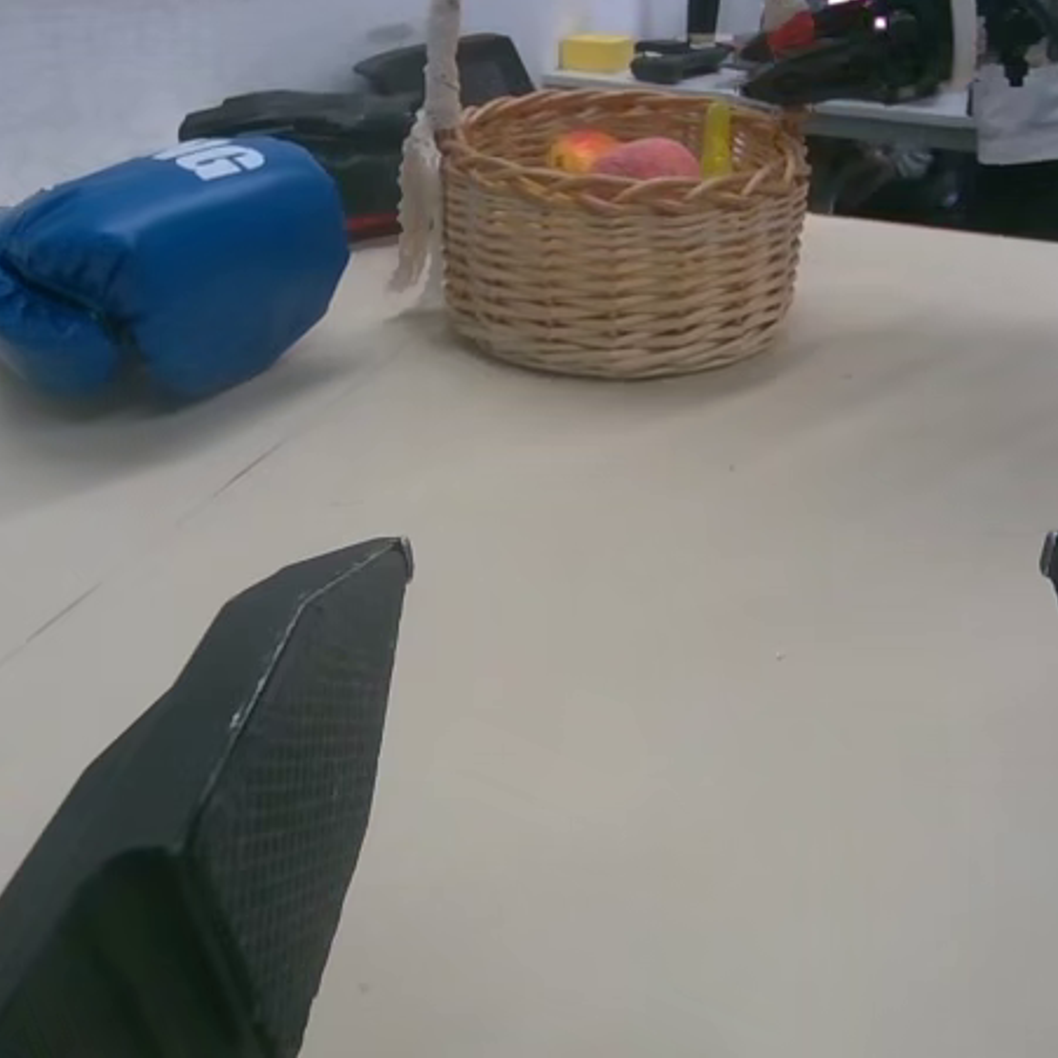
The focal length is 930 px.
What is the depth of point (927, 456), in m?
0.412
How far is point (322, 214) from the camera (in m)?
0.431
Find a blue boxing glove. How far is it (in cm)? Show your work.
Position in the image: (144, 259)
Edge pixels: (98, 169), (179, 405)
Size in the image = √((179 - 98)² + (405 - 169)²) = 250 px
Physical size ≈ 10.7 cm
Depth = focal length × physical size / size in the image = 930 × 10.7 / 250 = 39.8 cm
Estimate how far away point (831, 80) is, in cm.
45.5
